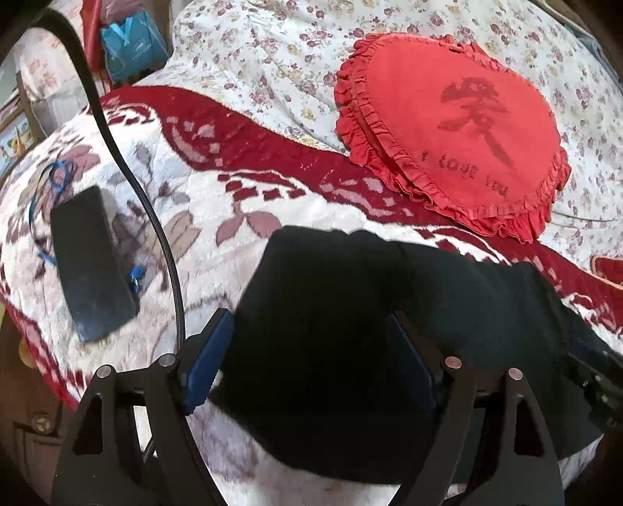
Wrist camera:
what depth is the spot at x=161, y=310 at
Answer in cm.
17.1 centimeters
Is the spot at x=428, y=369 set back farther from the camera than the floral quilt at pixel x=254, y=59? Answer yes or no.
no
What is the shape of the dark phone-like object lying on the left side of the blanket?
It is rectangular with rounded corners.
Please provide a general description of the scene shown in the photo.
The photo shows a bed covered with floral fabrics, on which a red frilled pillow, a black piece of cloth and a dark smartphone-like object are lying. Black gripper parts extend into the view from the bottom edge, and a black cable curves down the left side. A blue bag is visible in the upper left background.
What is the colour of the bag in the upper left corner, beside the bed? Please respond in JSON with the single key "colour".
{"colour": "blue"}
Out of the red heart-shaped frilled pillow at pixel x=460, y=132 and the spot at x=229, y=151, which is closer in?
the red heart-shaped frilled pillow at pixel x=460, y=132
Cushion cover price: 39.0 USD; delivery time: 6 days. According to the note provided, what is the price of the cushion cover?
39.0 USD
